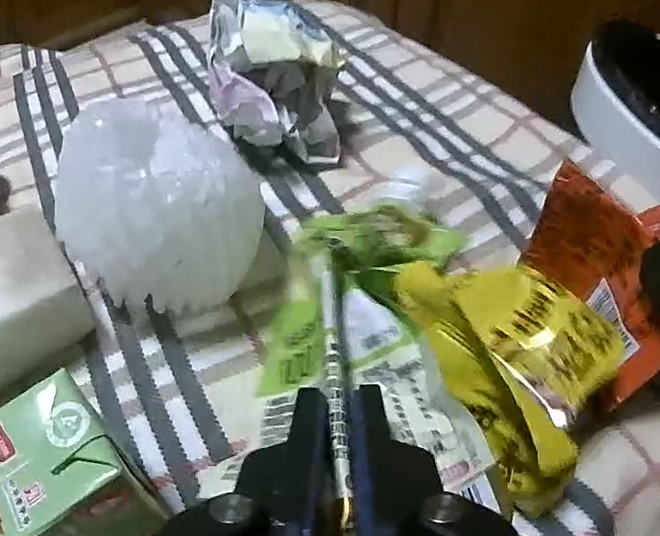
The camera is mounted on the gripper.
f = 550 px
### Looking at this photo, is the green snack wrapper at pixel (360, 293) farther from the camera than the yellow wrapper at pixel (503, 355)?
yes

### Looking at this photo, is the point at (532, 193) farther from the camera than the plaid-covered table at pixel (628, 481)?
yes

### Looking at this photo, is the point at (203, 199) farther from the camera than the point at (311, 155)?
no

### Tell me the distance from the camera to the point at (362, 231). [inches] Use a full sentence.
In this image, the depth of the point at (362, 231) is roughly 6.5 in.

